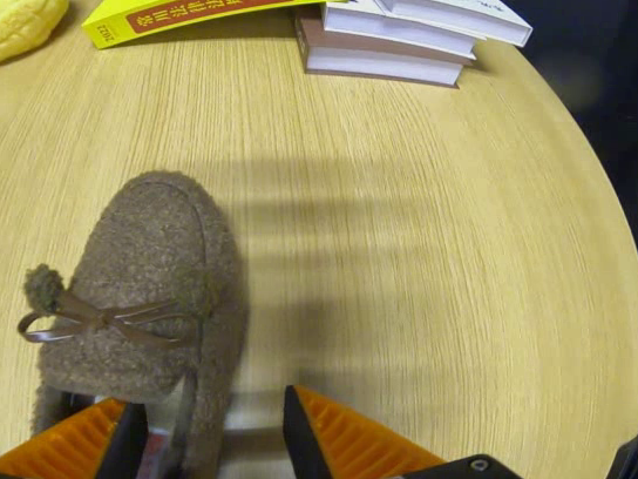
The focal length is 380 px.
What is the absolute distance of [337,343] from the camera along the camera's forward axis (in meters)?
0.221

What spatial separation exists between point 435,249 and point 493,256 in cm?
4.9

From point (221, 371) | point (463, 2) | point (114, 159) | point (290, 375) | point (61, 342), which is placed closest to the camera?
point (61, 342)

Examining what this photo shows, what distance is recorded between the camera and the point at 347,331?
0.225m

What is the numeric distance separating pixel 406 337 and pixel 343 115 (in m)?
0.200

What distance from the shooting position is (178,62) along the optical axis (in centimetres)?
31.3

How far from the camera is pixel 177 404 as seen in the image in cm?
12.7

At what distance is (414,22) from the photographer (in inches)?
11.90

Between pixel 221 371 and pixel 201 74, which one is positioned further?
pixel 201 74

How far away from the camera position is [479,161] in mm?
304

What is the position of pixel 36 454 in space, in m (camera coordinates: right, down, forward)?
(-0.075, 0.074, 0.072)

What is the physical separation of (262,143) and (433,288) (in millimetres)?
169

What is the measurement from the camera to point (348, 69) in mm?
328

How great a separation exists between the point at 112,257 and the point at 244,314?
0.093 m

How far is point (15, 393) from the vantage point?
165 mm

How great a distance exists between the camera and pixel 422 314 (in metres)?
0.238

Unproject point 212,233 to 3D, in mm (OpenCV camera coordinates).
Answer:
(-51, -4, 182)

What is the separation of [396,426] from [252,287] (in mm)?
133

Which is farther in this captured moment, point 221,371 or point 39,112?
point 39,112

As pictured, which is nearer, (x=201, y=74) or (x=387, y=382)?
(x=387, y=382)

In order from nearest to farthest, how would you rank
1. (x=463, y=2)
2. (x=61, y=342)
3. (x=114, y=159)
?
(x=61, y=342) < (x=114, y=159) < (x=463, y=2)

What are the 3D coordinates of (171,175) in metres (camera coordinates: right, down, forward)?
(-0.076, -0.039, 0.190)

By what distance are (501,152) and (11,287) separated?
412 mm
